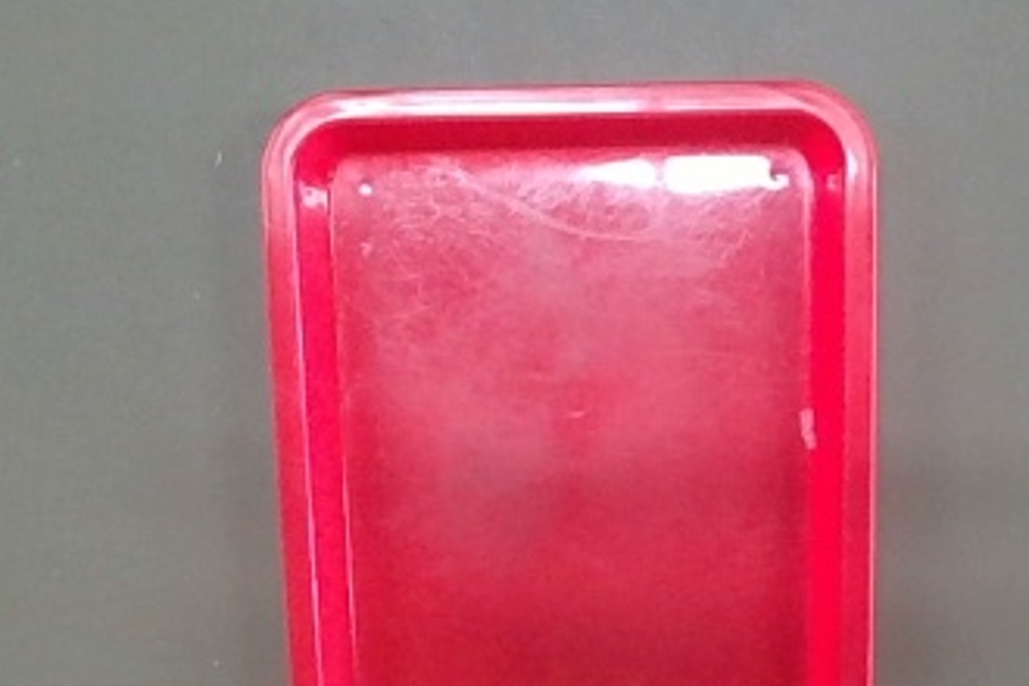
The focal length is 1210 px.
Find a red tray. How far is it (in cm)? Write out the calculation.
Pixel: (575, 313)
Opposite edges: (279, 453), (871, 453)
Size in pixels = 871 - 279 = 592 px
Real size ≈ 26.6 cm
Distance from the camera = focal length × real size / size in pixels = 1210 × 26.6 / 592 = 54.4 cm
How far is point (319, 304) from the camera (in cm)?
54.6
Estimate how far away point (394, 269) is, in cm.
55.5
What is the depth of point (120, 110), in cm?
54.8
